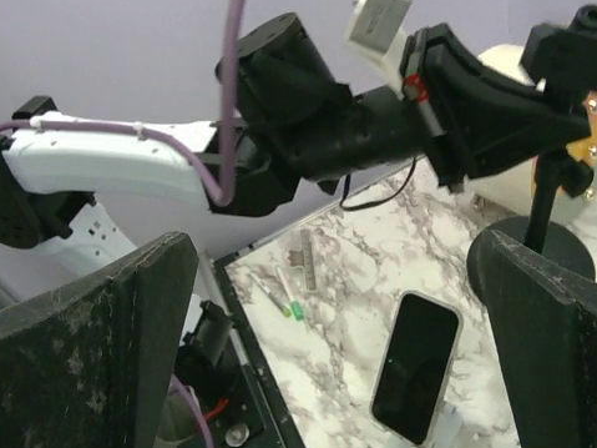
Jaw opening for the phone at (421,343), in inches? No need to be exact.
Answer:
3 inches
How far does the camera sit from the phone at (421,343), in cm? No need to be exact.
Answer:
51 centimeters
